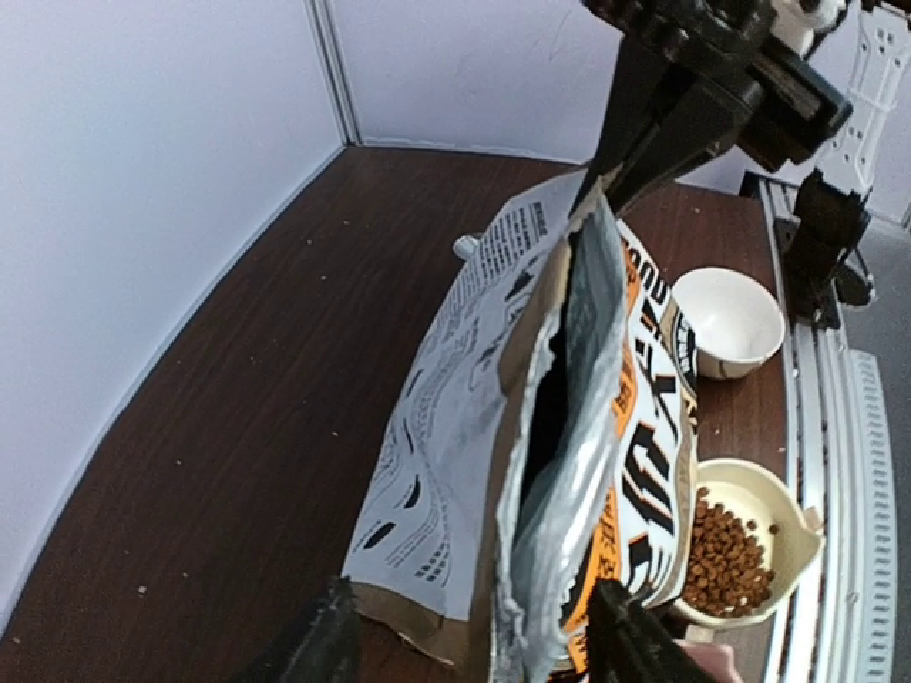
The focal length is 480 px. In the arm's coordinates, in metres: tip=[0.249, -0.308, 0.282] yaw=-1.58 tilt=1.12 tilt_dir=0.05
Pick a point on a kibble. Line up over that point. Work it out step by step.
Kibble: pixel (729, 582)
Going straight down, the gripper lands at: (513, 664)
Gap right in the image ~ 0.159 m
Gap up in the image ~ 0.038 m
Image right, in the arm's axes = (cos(yaw), sin(yaw)) = (cos(-1.58), sin(-1.58)) = (-0.009, -1.000)
Image up, in the arm's axes = (-sin(yaw), cos(yaw)) = (1.000, -0.009)
Move = gap right * image right + gap up * image up = 0.159 * (-0.009, -1.000) + 0.038 * (1.000, -0.009) = (0.037, -0.159) m
Goal = tip + move = (0.249, -0.308) + (0.037, -0.159) = (0.286, -0.467) m
Distance to move = sqrt(0.037**2 + (-0.159)**2) = 0.163 m
Lined up already (within 0.02 m)? 0.163 >= 0.02, so no
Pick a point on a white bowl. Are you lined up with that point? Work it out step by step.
White bowl: pixel (732, 312)
Going straight down, the gripper lands at: (513, 664)
Gap right in the image ~ 0.238 m
Gap up in the image ~ 0.296 m
Image right, in the arm's axes = (cos(yaw), sin(yaw)) = (cos(-1.58), sin(-1.58)) = (-0.009, -1.000)
Image up, in the arm's axes = (-sin(yaw), cos(yaw)) = (1.000, -0.009)
Move = gap right * image right + gap up * image up = 0.238 * (-0.009, -1.000) + 0.296 * (1.000, -0.009) = (0.294, -0.241) m
Goal = tip + move = (0.249, -0.308) + (0.294, -0.241) = (0.543, -0.549) m
Distance to move = sqrt(0.294**2 + (-0.241)**2) = 0.380 m
Lined up (within 0.02 m)? 0.380 >= 0.02, so no
